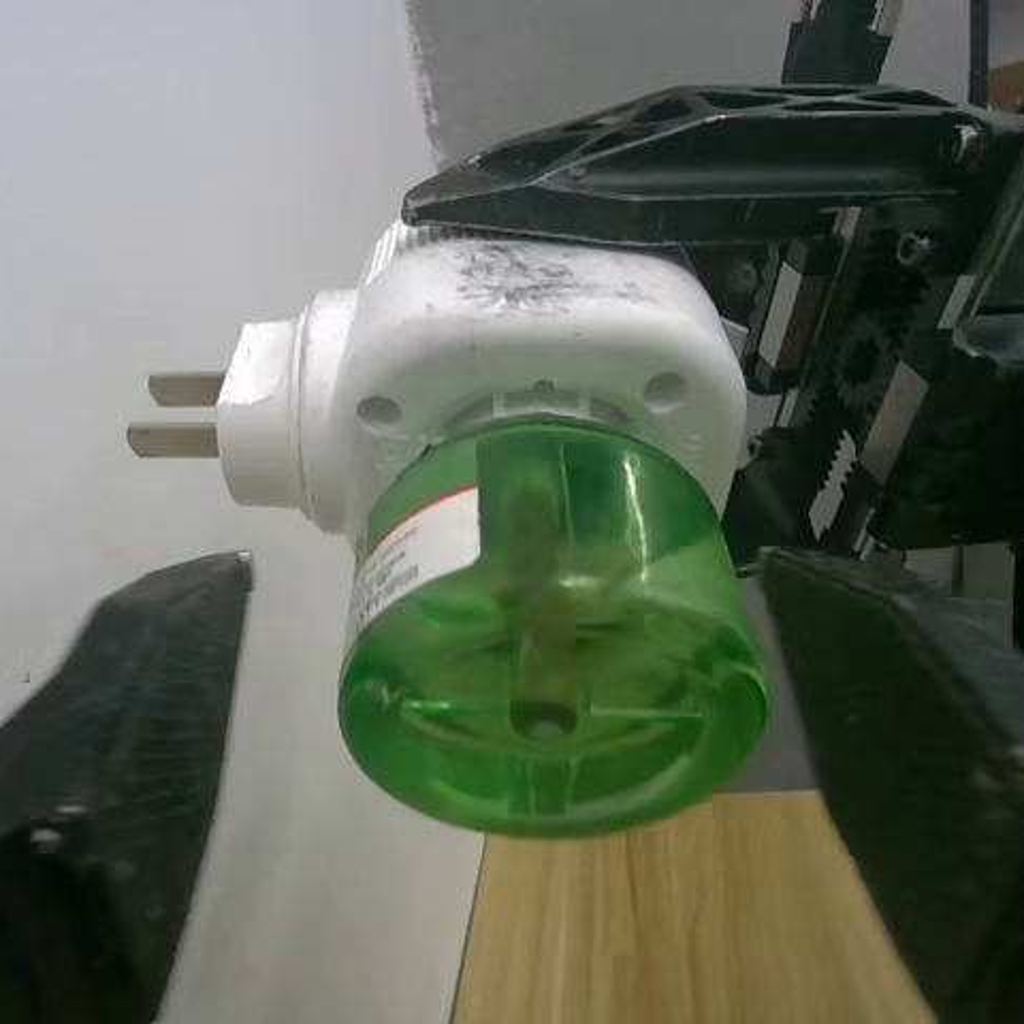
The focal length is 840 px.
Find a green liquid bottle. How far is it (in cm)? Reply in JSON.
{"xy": [551, 677], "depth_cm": 8.5}
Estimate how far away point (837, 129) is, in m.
0.10
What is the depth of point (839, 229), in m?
0.11
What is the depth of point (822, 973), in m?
0.42
